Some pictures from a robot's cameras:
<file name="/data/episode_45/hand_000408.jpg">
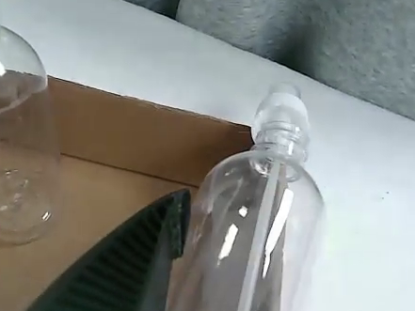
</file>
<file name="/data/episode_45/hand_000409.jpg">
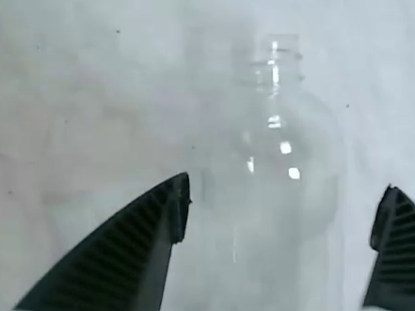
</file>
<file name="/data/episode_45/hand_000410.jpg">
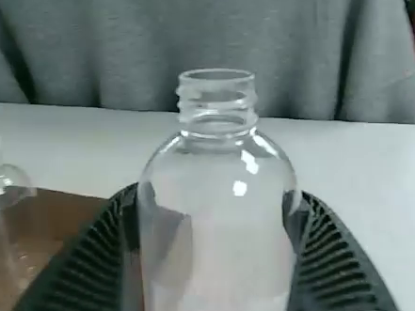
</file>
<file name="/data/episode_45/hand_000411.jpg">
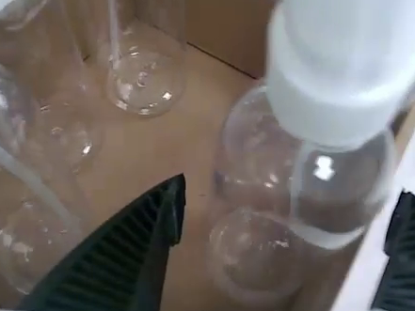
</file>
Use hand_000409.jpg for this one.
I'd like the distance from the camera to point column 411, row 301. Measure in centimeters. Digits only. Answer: 8.3
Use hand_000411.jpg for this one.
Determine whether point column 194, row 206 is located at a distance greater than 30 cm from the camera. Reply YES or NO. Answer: NO
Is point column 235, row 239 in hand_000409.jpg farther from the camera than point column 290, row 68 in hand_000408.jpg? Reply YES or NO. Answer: NO
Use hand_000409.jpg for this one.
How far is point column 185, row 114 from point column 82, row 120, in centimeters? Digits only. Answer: 3.6
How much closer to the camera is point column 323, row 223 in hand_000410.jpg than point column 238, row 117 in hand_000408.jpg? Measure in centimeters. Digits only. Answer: 16.0
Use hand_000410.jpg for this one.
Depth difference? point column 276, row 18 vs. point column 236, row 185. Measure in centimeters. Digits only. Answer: 39.8
